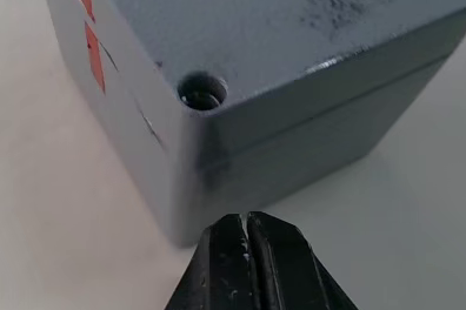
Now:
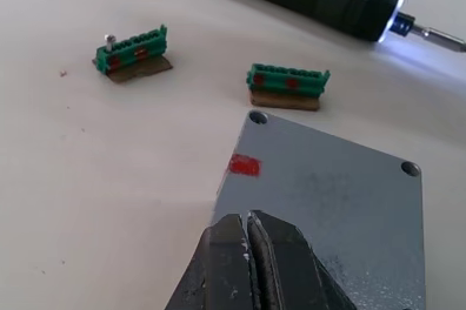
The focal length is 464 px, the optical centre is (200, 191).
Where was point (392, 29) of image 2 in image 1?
out of view
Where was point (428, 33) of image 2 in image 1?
out of view
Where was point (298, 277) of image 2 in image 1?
on the gripper
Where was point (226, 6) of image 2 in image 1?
out of view
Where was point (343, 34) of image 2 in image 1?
out of view
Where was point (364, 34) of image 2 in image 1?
out of view
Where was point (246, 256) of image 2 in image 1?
on the gripper
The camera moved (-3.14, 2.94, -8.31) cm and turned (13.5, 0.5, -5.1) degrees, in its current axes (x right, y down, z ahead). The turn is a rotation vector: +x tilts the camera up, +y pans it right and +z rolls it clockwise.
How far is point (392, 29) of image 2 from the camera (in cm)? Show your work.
In image 1: out of view, so can't triangulate
Depth by eye ≈ 32.2 cm
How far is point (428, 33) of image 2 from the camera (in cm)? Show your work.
In image 1: out of view, so can't triangulate
Depth by eye ≈ 32.5 cm
